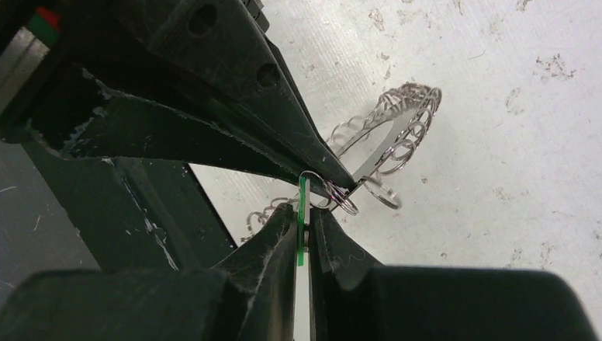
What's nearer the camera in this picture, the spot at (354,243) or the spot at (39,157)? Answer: spot at (354,243)
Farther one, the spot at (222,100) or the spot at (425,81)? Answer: spot at (425,81)
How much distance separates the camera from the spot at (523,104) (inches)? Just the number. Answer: 12.2
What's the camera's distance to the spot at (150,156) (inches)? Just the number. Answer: 3.9
